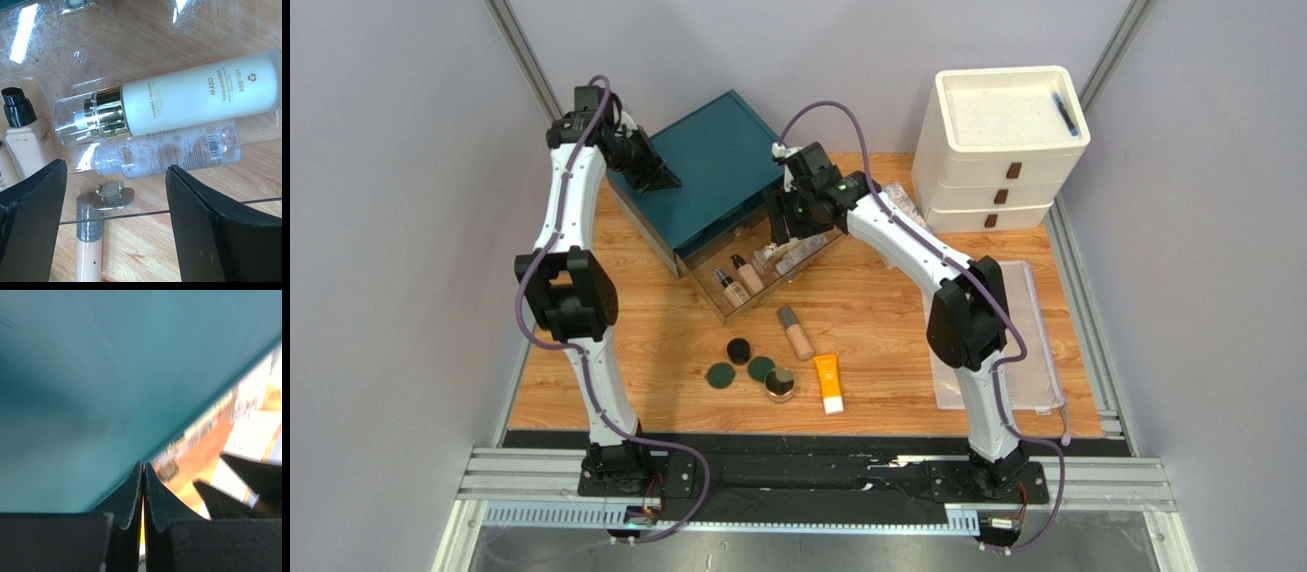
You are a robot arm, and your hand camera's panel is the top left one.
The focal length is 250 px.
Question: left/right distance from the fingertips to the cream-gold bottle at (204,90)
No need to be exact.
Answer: Right by 6 centimetres.

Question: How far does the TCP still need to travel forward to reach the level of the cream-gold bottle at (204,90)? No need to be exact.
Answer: About 5 centimetres.

